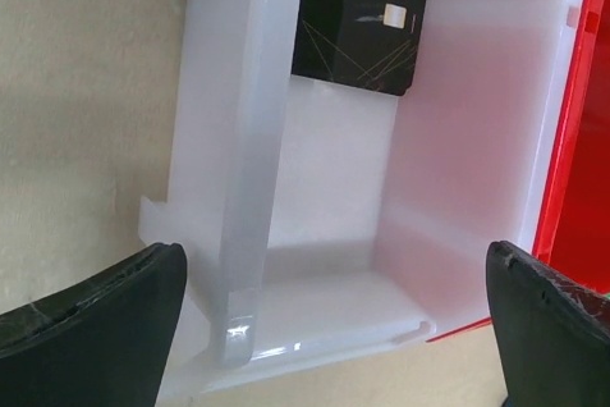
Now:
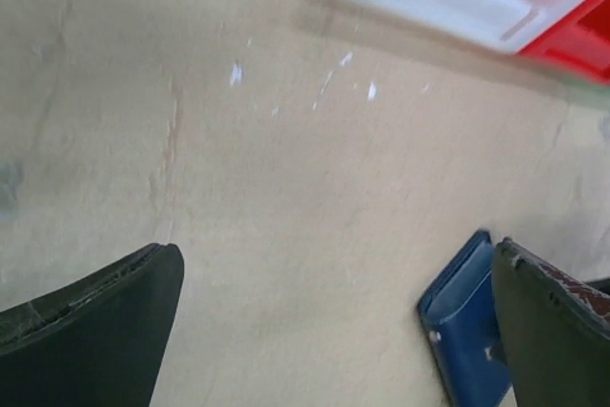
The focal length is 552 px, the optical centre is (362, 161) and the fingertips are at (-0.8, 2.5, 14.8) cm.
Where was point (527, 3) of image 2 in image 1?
[418, 315]
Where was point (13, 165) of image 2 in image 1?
out of view
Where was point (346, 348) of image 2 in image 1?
out of view
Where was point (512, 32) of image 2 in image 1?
[406, 339]
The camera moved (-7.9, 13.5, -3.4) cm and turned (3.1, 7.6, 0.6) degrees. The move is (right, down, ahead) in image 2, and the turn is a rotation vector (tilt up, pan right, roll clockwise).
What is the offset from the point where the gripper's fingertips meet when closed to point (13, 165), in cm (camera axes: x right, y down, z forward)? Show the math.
In image 1: out of view, so can't triangulate
Estimated depth ≈ 15.7 cm
Right of the camera ≈ -10.1 cm
Down from the camera ≈ 0.1 cm
From the fingertips = (right, down, depth) - fingertips = (-10.1, 0.1, 15.7) - (-0.8, 2.5, 14.8) = (-9.3, -2.4, 0.9) cm
Between the fingers? no
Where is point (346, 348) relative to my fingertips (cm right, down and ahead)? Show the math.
In image 1: out of view, so can't triangulate
Estimated depth ≈ 27.0 cm
Right of the camera = (x - centre x) × depth / focal length = (346 - 362) × 27.0 / 552 = -0.8 cm
Down from the camera = (y - centre y) × depth / focal length = (348 - 161) × 27.0 / 552 = 9.1 cm
From the fingertips = (right, down, depth) - fingertips = (-0.8, 9.1, 27.0) - (-0.8, 2.5, 14.8) = (0.0, 6.6, 12.2) cm
Between the fingers? no
